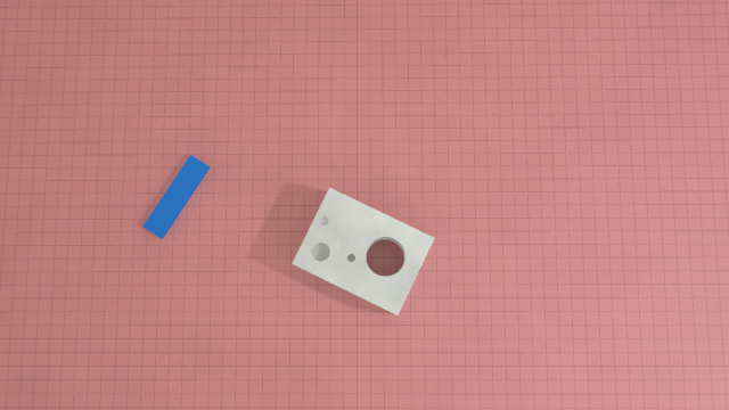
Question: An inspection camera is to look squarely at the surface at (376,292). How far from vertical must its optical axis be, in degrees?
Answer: 0

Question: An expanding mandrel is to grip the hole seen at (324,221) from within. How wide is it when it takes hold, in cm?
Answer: 1

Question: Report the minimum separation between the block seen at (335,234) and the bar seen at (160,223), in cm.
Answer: 12

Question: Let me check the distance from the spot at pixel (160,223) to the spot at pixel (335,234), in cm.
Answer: 17

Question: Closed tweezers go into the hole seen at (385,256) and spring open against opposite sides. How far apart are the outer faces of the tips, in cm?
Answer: 4

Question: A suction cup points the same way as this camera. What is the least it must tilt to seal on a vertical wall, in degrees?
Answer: 83

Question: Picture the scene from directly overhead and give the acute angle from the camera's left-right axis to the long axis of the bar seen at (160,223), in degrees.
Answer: 58

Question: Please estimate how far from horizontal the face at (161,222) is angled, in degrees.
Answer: 0

